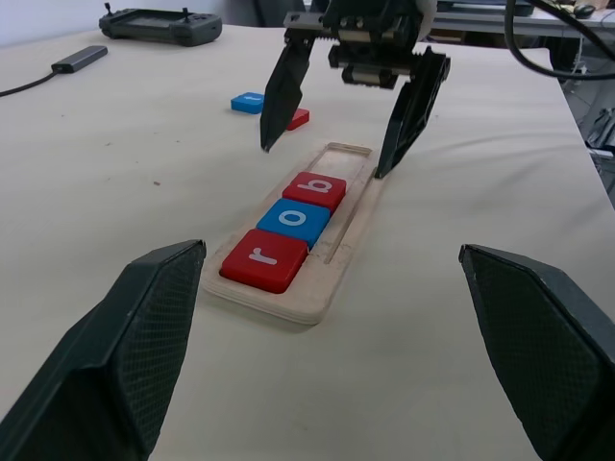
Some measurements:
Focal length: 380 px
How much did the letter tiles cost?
I can't tell the price of the letter tiles from the photo.
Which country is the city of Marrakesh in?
Marrakesh is in Morocco.
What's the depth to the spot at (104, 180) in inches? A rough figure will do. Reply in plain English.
That's 11 in.
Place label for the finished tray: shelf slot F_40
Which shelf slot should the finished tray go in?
The finished tray should go in shelf slot F_40.
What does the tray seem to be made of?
The tray seems to be made of light-coloured wood.
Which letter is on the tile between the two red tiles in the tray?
o
